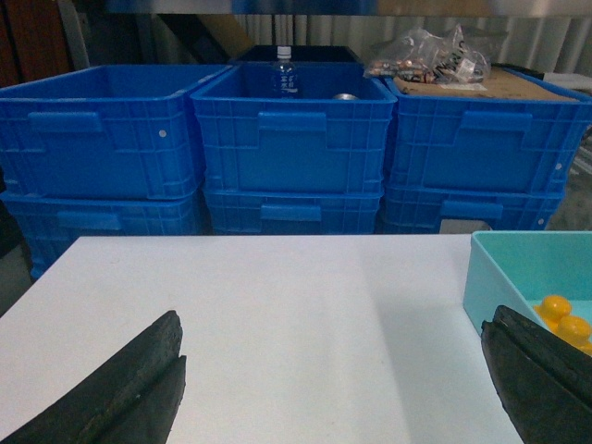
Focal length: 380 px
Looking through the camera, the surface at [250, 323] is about 0.444 meters away.
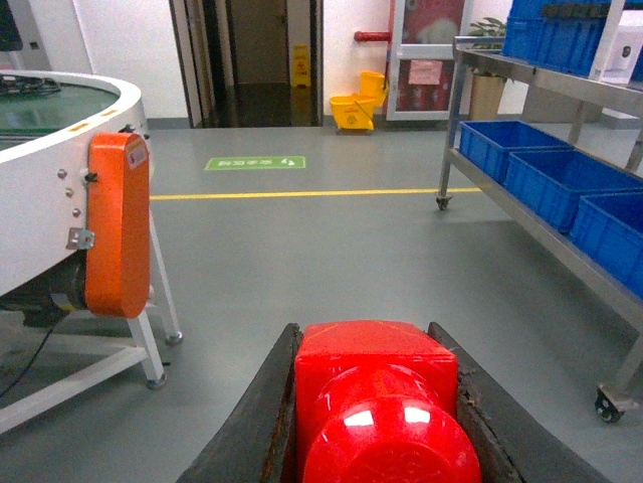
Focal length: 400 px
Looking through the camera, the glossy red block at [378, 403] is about 0.066 meters away.
